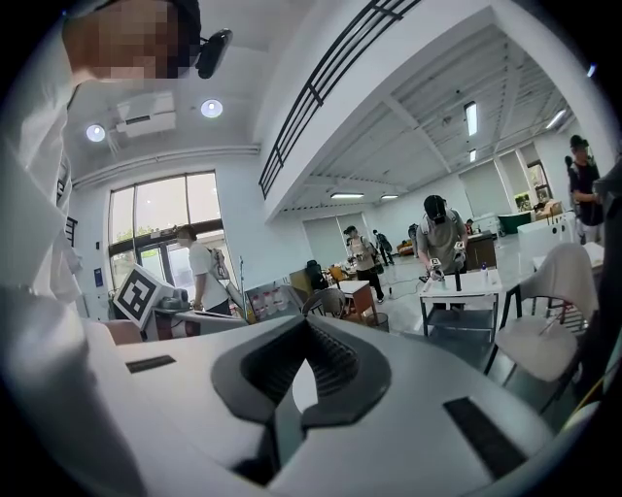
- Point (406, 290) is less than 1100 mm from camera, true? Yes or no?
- no
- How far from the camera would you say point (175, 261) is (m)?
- 3.215 m
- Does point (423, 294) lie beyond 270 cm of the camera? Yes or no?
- no
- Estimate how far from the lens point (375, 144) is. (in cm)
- 220.6 cm
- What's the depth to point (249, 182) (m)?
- 4.256 m
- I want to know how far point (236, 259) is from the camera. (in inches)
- 148.7 in
